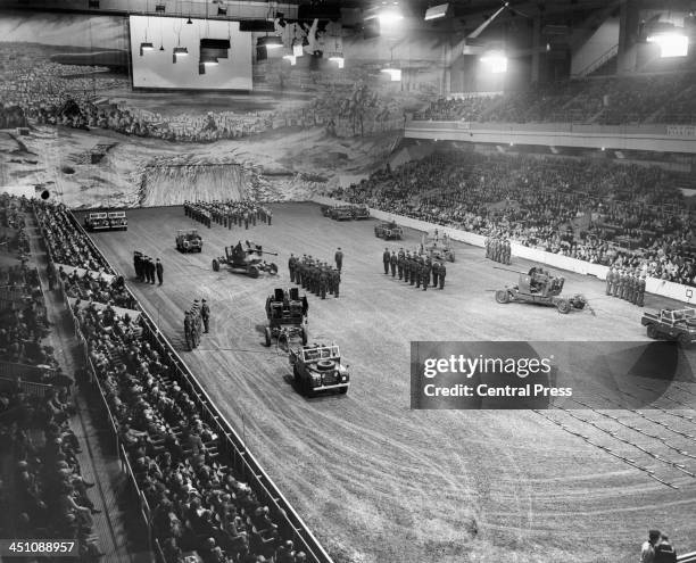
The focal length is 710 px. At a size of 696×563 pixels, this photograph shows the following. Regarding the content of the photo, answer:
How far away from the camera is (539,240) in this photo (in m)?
33.2

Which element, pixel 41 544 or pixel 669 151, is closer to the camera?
pixel 41 544

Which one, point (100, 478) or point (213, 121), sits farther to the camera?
point (213, 121)

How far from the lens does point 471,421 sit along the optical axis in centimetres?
1453

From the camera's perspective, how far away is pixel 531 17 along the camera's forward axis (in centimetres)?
4494

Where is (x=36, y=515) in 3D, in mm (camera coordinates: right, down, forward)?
(-4109, 3095, 9328)

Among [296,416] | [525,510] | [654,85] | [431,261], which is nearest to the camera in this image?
[525,510]

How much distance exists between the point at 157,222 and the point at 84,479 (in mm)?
32214

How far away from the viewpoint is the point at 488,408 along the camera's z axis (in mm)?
15234

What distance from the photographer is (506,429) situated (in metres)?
14.1

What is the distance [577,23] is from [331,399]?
35260 millimetres

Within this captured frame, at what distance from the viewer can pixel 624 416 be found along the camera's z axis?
1467 cm

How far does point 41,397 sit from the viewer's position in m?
12.8

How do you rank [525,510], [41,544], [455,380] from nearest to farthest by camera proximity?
[41,544] < [525,510] < [455,380]

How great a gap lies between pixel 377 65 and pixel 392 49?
69.5 inches

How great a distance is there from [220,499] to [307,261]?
16329mm

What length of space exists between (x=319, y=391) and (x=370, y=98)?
42.9 metres

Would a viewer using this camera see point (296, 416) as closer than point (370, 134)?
Yes

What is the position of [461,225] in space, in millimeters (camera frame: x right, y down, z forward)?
(6244, -3075, 38969)

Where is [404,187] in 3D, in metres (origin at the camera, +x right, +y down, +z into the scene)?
(4.05, -6.79, 50.81)

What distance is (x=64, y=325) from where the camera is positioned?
19.1 m

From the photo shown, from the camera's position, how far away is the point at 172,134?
49594mm

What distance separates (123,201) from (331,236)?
62.0 feet
